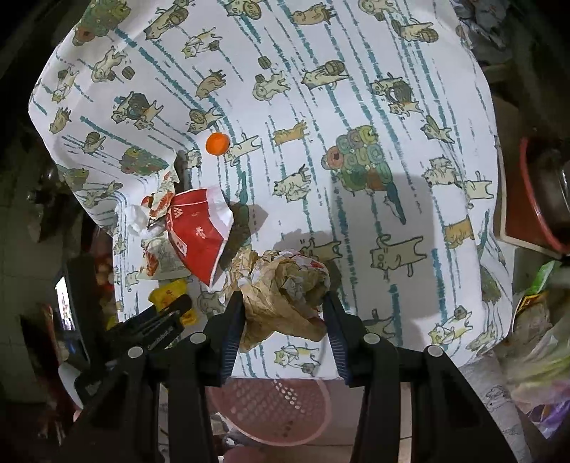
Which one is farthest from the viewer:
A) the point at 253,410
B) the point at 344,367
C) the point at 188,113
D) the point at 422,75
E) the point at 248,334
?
the point at 253,410

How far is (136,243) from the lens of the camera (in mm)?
310

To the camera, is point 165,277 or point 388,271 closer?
point 388,271

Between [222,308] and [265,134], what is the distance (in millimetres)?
212

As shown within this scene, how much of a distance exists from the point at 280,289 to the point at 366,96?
232mm

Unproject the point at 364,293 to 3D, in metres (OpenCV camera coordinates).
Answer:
(0.071, 0.048, 0.182)

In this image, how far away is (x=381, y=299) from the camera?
176 mm

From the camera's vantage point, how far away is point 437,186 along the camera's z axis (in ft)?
0.547

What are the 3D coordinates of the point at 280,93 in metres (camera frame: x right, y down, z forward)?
(-0.006, -0.173, 0.218)

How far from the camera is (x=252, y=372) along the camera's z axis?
208 mm

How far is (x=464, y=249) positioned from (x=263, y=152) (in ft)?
0.778

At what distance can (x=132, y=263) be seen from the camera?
1.011 feet

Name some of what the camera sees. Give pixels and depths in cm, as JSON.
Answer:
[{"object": "pink perforated basket", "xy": [271, 410], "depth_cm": 39.3}, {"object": "crumpled brown paper wad", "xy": [285, 296], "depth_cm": 10.9}, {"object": "yellow packet", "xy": [171, 292], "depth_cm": 23.6}]

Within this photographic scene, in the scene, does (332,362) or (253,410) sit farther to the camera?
(253,410)

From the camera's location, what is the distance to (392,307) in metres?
0.171

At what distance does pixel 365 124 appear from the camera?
20.2 centimetres

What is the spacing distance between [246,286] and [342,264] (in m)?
0.110

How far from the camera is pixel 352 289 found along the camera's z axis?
0.187 meters
